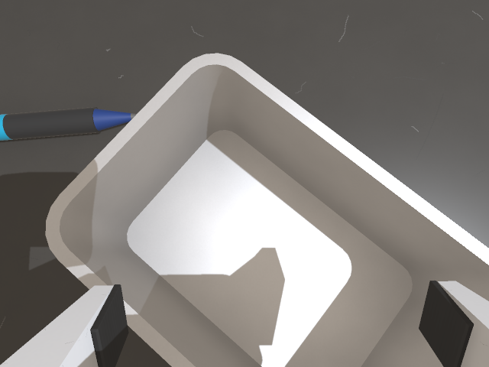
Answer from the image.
lateral correction for the marker at pixel (59, 122) - Left
lateral correction for the spot at (445, 72) - Right
lateral correction for the spot at (148, 290) - Left
lateral correction for the spot at (150, 282) - Left
the marker at pixel (59, 122) forward distance from tips along the tool axis - 105mm
jaw tip to the bin at pixel (257, 232) distance - 84mm
